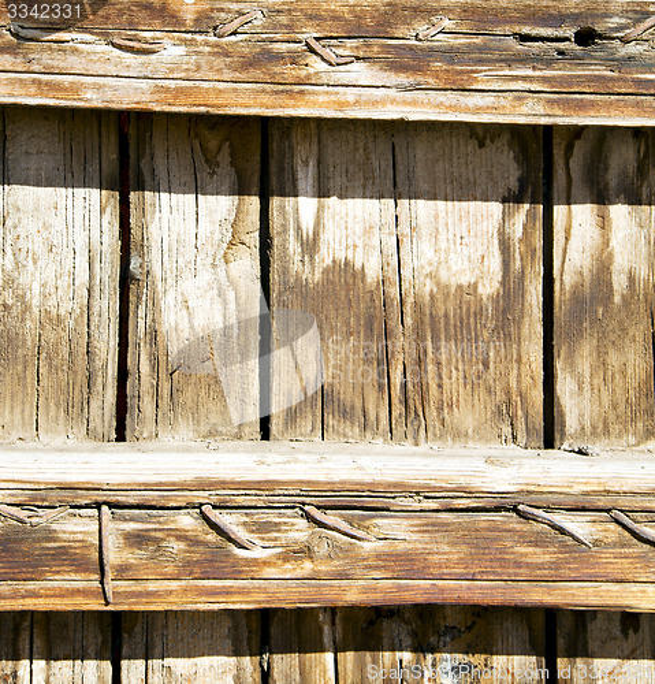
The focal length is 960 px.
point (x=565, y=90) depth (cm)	51.7
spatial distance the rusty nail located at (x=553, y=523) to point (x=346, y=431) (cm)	12.3
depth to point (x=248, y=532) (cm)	50.6
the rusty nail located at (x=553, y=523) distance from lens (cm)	51.0
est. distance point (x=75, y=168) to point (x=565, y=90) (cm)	27.2
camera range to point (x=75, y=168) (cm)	53.4
